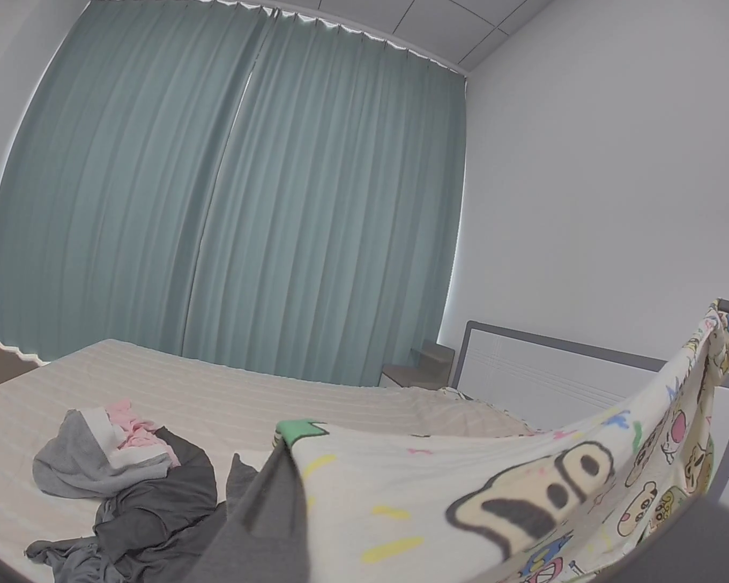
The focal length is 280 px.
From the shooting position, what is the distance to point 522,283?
138.1 cm

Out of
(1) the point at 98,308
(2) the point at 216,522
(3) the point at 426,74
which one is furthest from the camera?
(3) the point at 426,74

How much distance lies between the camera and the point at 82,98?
0.991 m

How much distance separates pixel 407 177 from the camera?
72.49 inches

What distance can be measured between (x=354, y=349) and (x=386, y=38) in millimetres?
2380

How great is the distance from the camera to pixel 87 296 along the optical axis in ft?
3.828

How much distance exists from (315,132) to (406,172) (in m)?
0.673

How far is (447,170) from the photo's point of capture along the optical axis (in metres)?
1.949

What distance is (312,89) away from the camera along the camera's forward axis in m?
1.580

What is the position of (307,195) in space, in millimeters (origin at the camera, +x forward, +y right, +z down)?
(1616, -338, -588)

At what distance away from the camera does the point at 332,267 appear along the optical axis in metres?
1.699

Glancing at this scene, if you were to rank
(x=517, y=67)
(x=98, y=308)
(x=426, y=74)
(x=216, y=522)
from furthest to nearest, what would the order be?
(x=426, y=74) > (x=517, y=67) > (x=98, y=308) > (x=216, y=522)

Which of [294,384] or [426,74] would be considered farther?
[426,74]

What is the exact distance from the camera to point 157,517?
275 millimetres

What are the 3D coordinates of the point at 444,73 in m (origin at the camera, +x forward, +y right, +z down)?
(1.939, 0.738, -1.795)

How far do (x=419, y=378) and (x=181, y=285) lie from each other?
1.561 meters

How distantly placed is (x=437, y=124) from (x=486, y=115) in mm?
373

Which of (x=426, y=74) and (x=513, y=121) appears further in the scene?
(x=426, y=74)

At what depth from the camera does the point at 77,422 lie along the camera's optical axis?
308mm

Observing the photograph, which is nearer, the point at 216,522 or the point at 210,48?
the point at 216,522

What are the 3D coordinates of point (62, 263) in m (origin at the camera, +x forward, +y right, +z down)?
(1.082, -1.842, -0.161)

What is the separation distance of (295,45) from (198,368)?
2.170 meters

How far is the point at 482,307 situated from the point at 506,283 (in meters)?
0.215
